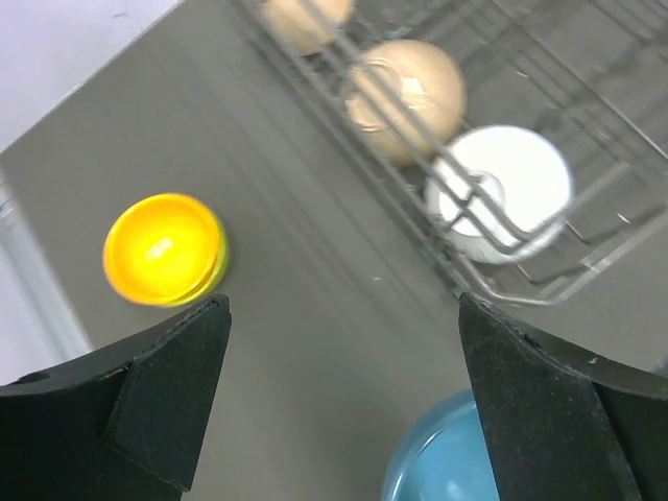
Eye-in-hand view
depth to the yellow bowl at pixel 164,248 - 42.9cm
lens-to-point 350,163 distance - 46.6cm
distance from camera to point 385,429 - 40.3cm
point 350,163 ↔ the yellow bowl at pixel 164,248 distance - 22.3cm
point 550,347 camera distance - 9.4cm
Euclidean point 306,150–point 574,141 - 29.0cm
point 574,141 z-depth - 42.1cm
